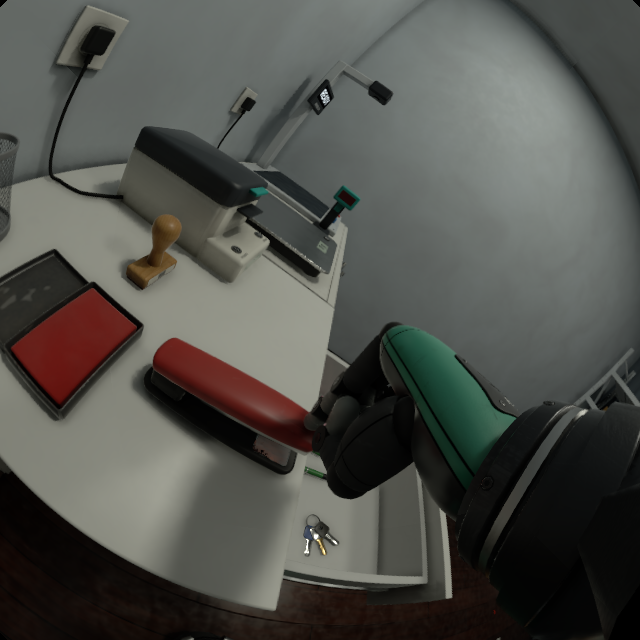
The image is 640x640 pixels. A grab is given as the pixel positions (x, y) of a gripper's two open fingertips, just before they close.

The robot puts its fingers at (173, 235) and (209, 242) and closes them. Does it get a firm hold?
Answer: No

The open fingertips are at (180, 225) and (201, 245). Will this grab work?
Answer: No

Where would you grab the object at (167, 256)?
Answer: [[147, 229], [179, 255]]

